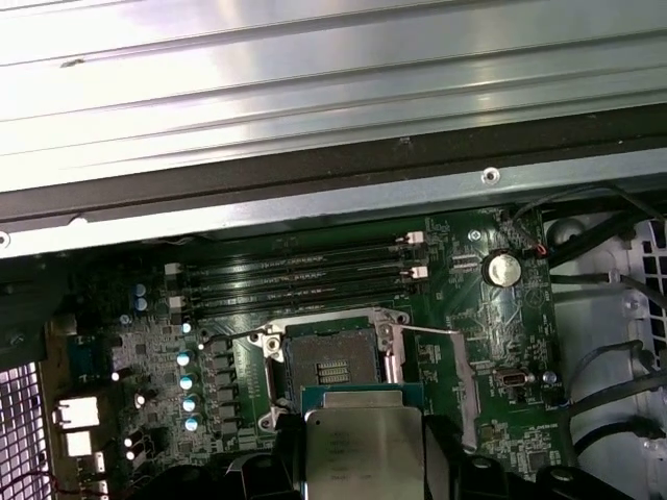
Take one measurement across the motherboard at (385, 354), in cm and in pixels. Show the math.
Actual size ≈ 28.8 cm
Edge pixels: (104, 382), (557, 338)
Size in the image = √((557 − 104)² + (382 − 338)²) = 455 px
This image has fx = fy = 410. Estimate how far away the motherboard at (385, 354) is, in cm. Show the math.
Depth = focal length × actual size / size in the image = 410 × 28.8 / 455 = 26.0 cm
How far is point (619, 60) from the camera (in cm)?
28.0
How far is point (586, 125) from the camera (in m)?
0.110
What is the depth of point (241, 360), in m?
0.262
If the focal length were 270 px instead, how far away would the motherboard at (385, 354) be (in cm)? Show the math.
Depth = focal length × actual size / size in the image = 270 × 28.8 / 455 = 17.1 cm
